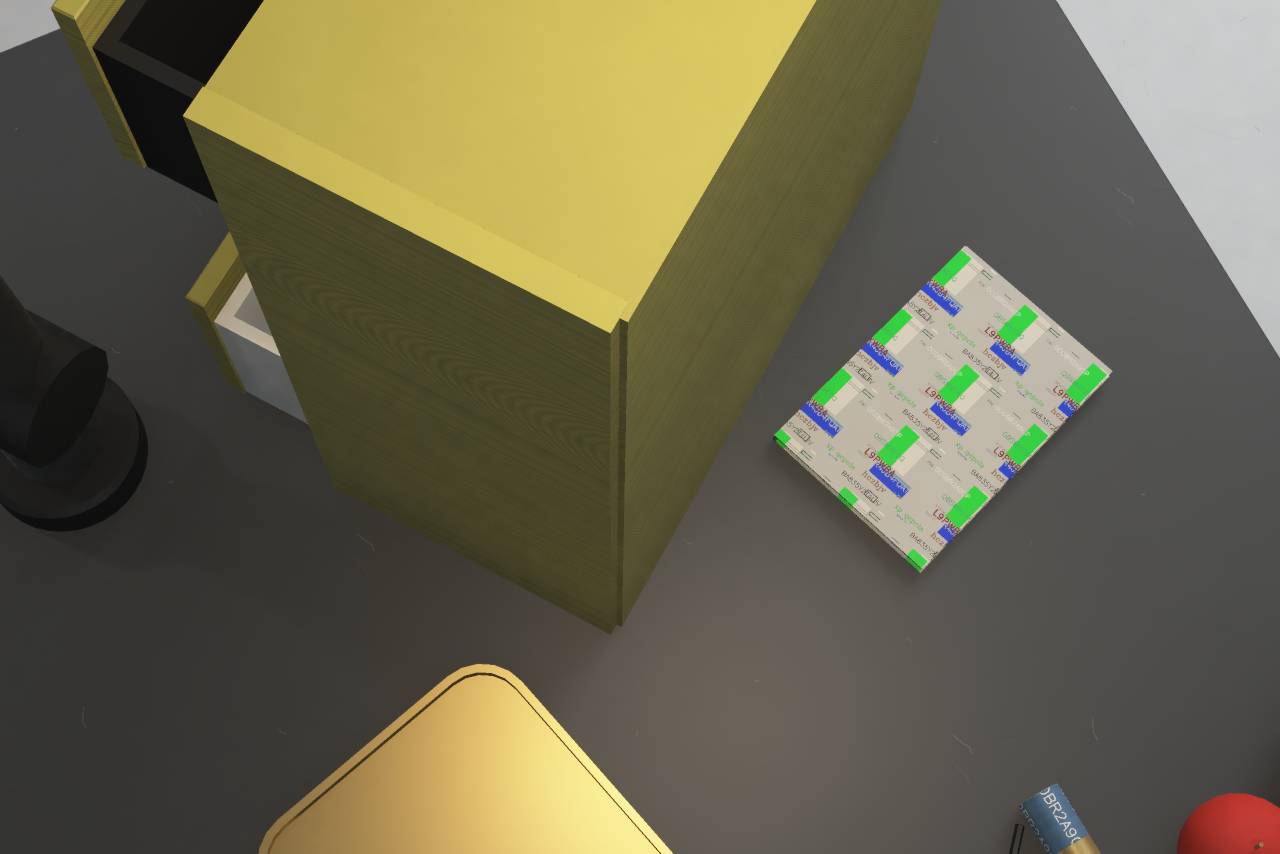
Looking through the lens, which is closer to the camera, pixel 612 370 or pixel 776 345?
pixel 612 370

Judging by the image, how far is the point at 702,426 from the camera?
1.17m

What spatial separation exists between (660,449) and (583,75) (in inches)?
10.36

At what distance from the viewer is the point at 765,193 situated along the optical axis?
0.98 meters

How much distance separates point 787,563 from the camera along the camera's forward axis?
128.2 cm

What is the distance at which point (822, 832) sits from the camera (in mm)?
1230

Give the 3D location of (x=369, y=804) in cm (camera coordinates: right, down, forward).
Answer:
(-15.6, 21.7, 122.8)

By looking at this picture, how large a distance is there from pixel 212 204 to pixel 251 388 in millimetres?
142

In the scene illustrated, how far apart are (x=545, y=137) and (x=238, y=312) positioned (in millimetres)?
409

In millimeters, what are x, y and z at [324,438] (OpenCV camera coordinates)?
(-177, 6, 1194)

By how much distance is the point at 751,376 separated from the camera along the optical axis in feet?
4.17

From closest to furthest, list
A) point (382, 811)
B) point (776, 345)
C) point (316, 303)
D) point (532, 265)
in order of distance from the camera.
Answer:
point (532, 265) → point (316, 303) → point (382, 811) → point (776, 345)

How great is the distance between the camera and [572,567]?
116.7 cm

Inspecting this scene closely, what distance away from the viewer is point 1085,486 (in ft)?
4.27

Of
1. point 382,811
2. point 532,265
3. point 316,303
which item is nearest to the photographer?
point 532,265

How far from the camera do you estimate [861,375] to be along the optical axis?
4.304 feet

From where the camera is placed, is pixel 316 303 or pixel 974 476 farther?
pixel 974 476

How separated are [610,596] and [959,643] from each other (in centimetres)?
22.6

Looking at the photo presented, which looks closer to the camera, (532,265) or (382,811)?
(532,265)

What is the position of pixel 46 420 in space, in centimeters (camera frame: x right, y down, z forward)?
(-31.7, -0.3, 114.0)

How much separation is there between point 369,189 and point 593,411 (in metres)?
0.14

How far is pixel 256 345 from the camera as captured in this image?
1190mm

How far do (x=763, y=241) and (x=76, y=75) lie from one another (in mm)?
560
